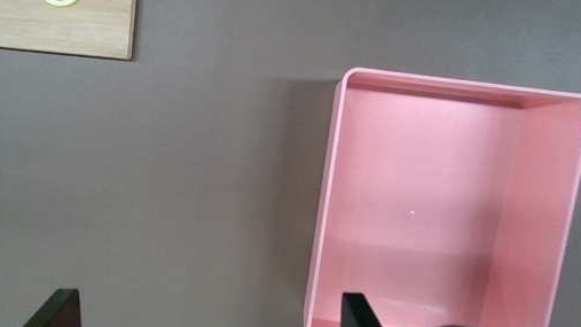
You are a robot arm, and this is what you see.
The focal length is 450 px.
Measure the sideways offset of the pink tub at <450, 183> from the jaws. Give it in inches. right by 10.3
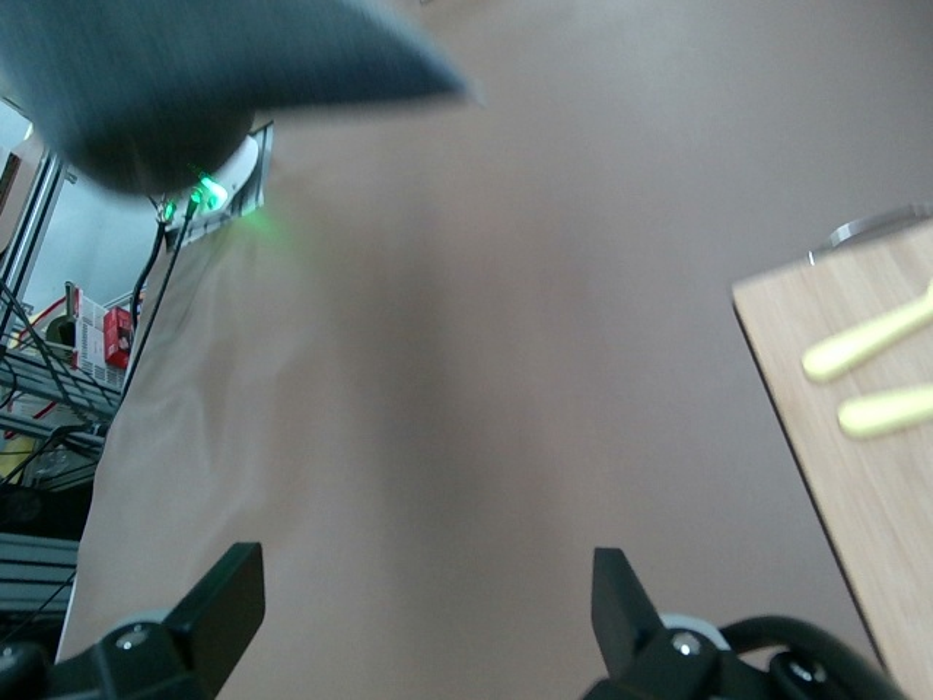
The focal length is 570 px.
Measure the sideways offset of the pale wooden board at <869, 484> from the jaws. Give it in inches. right by 11.1
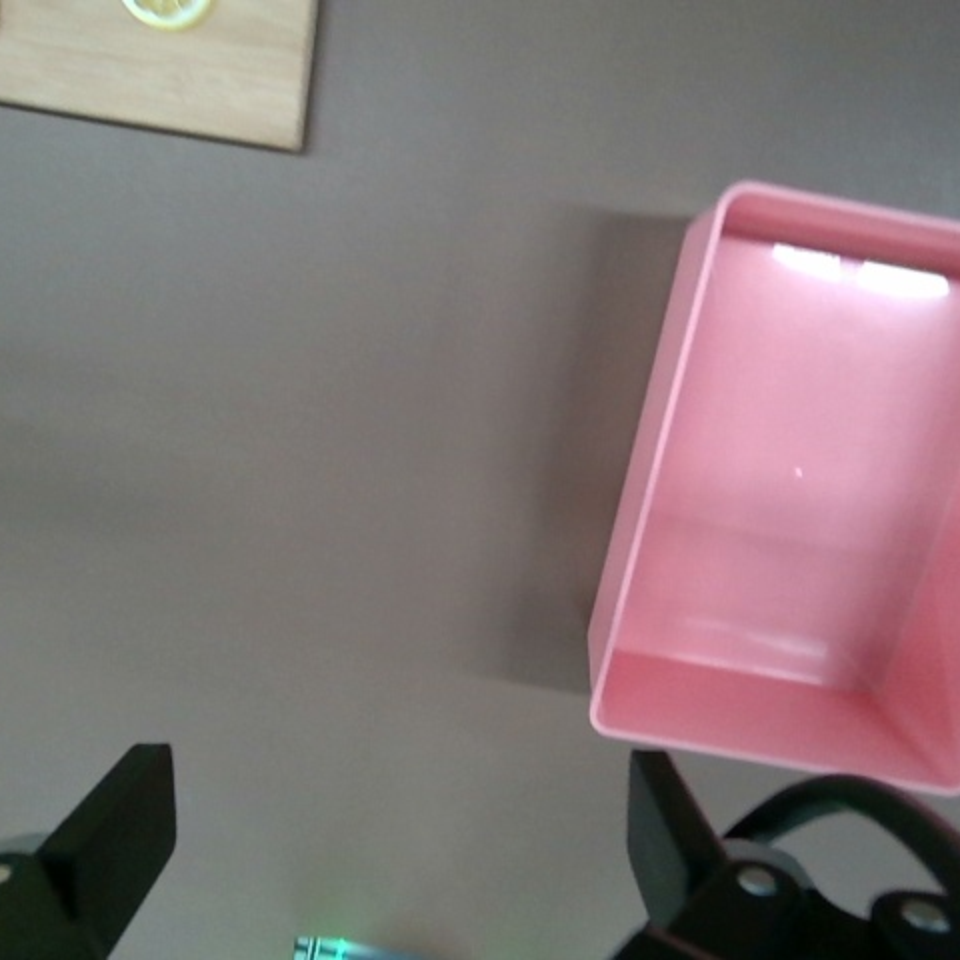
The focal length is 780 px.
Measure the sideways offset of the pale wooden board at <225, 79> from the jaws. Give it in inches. left by 5.0
